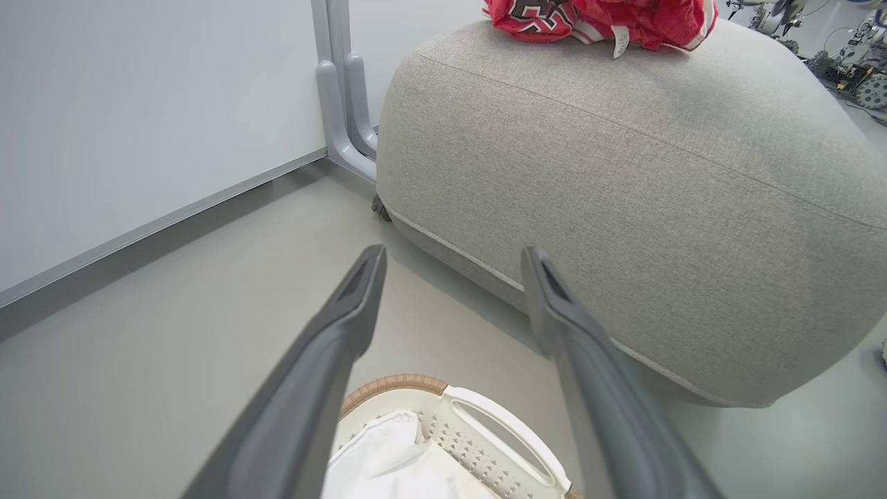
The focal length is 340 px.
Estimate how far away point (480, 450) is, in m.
0.329
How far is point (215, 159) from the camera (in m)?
0.550
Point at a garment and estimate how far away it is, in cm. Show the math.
Location: (660, 21)
Opposite edges: (494, 25), (713, 25)
Apparent size = 713 - 494 = 219 px
Actual size ~ 22.8 cm
Distance from the camera = focal length * actual size / apparent size = 340 * 22.8 / 219 = 35.4 cm
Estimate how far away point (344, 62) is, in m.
0.651
